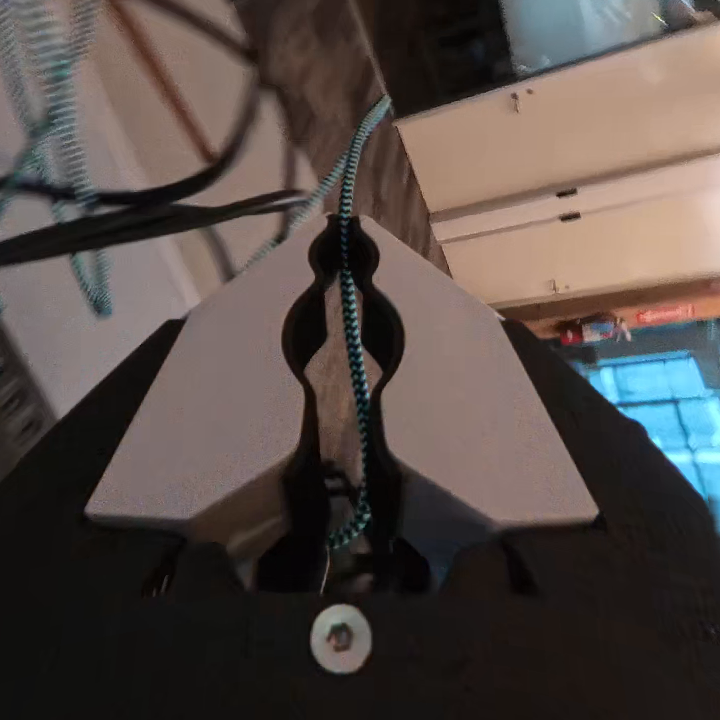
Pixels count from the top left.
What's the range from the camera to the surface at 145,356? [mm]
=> About 89 mm from the camera.
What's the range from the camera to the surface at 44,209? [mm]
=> About 246 mm from the camera.
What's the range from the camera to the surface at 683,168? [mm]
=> About 3828 mm from the camera.
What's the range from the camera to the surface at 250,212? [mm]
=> About 163 mm from the camera.
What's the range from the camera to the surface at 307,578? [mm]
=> About 228 mm from the camera.
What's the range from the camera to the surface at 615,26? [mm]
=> About 3188 mm from the camera.
